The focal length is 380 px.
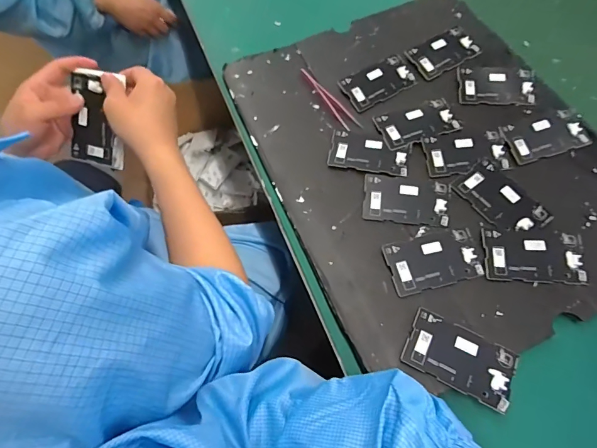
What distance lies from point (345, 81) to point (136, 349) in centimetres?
42.9

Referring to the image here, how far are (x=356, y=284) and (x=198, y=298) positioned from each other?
170mm

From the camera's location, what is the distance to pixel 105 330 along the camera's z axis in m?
0.225

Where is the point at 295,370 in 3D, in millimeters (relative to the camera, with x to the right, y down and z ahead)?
(-3, 139, 356)

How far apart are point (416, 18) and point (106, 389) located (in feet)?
1.987

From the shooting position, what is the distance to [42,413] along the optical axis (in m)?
0.203

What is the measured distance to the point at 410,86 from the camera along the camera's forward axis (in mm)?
517

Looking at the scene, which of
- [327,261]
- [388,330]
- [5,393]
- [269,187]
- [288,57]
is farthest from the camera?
[288,57]

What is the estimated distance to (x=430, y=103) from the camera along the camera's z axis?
1.627 feet

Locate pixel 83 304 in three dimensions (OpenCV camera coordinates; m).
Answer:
(-0.122, 0.046, 0.214)

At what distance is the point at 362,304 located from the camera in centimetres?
39.2

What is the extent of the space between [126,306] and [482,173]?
402 mm

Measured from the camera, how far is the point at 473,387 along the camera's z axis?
344 millimetres

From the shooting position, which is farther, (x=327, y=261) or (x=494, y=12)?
(x=494, y=12)

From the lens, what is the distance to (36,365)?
0.196 m

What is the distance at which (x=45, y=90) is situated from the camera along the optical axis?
43.3 centimetres

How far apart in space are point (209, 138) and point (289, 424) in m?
0.845

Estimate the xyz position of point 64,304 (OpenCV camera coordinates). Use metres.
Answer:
(-0.128, 0.044, 0.206)

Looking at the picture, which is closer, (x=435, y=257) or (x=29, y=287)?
(x=29, y=287)

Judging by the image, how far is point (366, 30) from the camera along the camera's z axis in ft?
1.854

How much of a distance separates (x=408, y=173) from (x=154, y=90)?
0.986ft

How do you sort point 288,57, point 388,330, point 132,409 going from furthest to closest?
point 288,57
point 388,330
point 132,409
